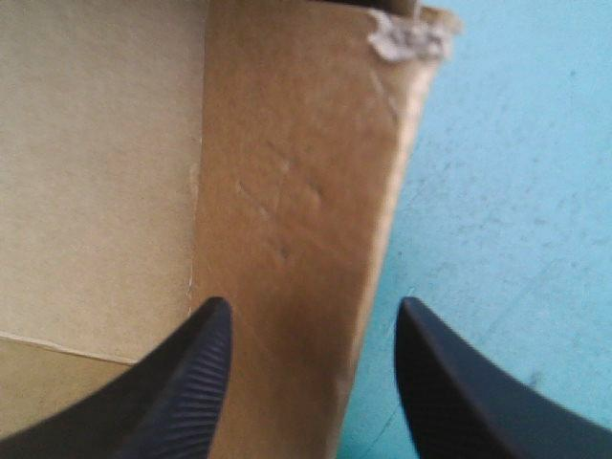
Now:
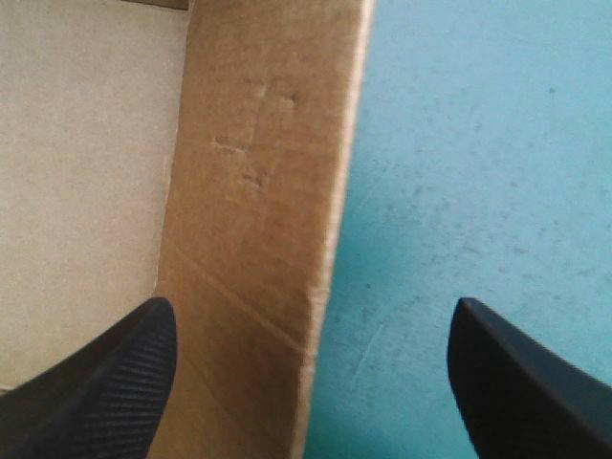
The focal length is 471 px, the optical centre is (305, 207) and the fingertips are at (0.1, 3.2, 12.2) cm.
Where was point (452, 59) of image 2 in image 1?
[483, 44]
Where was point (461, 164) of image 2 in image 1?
[487, 142]
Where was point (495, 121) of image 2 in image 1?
[520, 102]
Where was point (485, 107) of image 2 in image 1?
[510, 88]
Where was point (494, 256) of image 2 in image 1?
[516, 226]
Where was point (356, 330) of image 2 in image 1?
[388, 294]
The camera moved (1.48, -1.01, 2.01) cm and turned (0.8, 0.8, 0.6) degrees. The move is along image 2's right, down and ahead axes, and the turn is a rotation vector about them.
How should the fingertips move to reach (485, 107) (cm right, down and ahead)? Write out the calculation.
In image 1: (510, 88)
Lens distortion: small
Corrected for the turn = (510, 88) rotated by (-0.8, -0.8, -0.6) degrees = (500, 94)
Parallax in x = 500 - 485 = 15 px
Pixels from centre = 500 - 305 = 195 px
Depth = (focal length * move right - pixels from centre * move ahead) / parallax = (471 * 1.48 - 195 * 2.01) / 15 = (697.08 - 391.95) / 15 = 305.13 / 15 = 20.3 cm
Right of the camera = (x - centre x) * depth / focal length = (485 - 305) * 20.3 / 471 = 7.8 cm
Down from the camera = (y - centre y) * depth / focal length = (107 - 207) * 20.3 / 471 = -4.3 cm
From the fingertips = (right, down, depth) - fingertips = (7.8, -4.3, 20.3) - (0.1, 3.2, 12.2) = (7.7, -7.5, 8.1) cm
Between the fingers? no
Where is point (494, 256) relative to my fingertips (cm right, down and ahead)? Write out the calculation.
In image 1: (516, 226)
Lens distortion: small
Corrected for the turn = (516, 226) rotated by (-0.8, -0.8, -0.6) degrees = (509, 230)
Parallax in y = 230 - 256 = -26 px
Pixels from centre = 230 - 207 = 23 px
Depth = (focal length * move down - pixels from centre * move ahead) / parallax = (471 * (-1.01) - 23 * 2.01) / (-26) = (-475.71 - 46.23) / (-26) = -521.94 / (-26) = 20.1 cm
Right of the camera = (x - centre x) * depth / focal length = (494 - 305) * 20.1 / 471 = 8.1 cm
Down from the camera = (y - centre y) * depth / focal length = (256 - 207) * 20.1 / 471 = 2.1 cm
From the fingertips = (right, down, depth) - fingertips = (8.1, 2.1, 20.1) - (0.1, 3.2, 12.2) = (8.0, -1.1, 7.9) cm
Between the fingers? no
